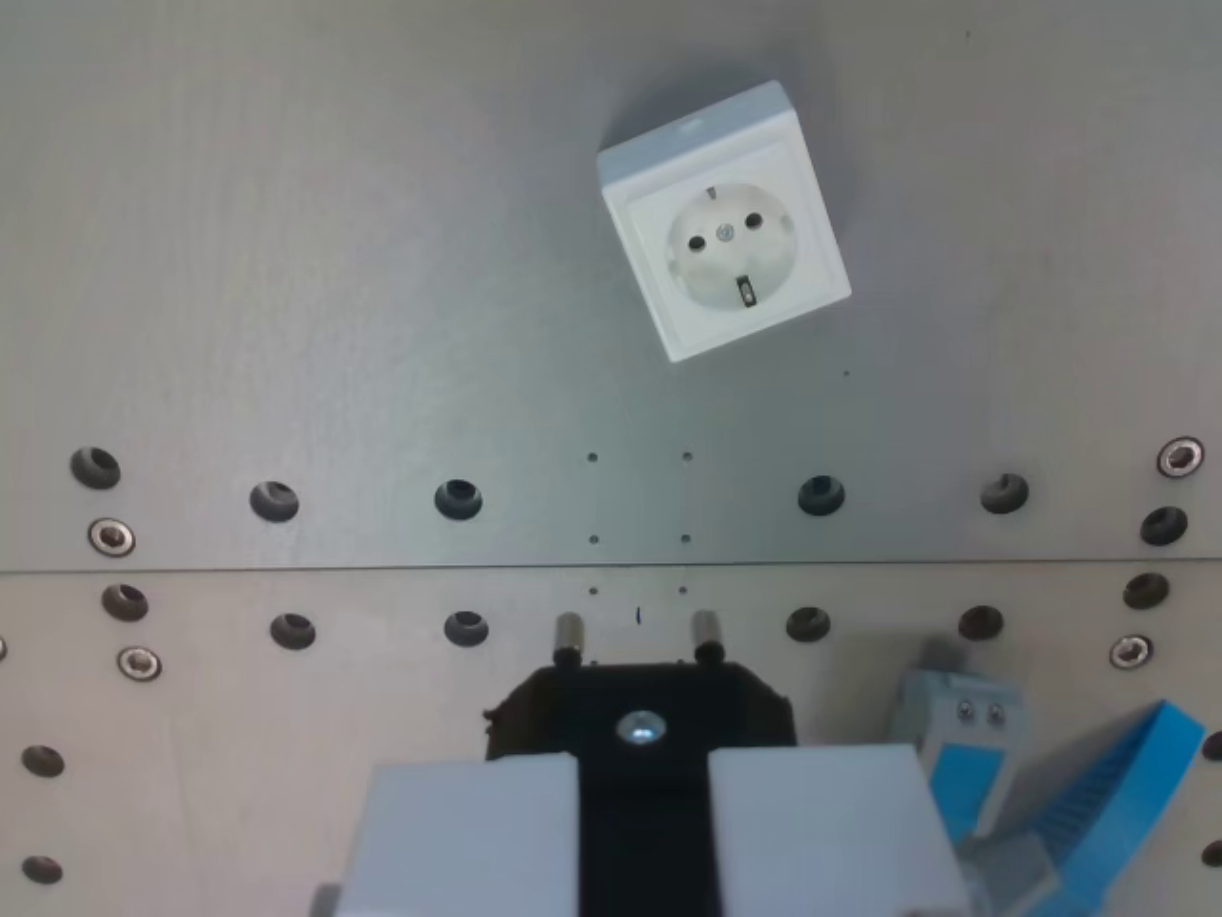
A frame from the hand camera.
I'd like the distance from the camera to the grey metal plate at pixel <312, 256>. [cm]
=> Roughly 40.3 centimetres
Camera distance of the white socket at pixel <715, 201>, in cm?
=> Roughly 35.6 centimetres
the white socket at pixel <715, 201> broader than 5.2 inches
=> No
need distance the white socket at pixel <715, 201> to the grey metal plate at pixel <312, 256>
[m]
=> Roughly 0.144 metres
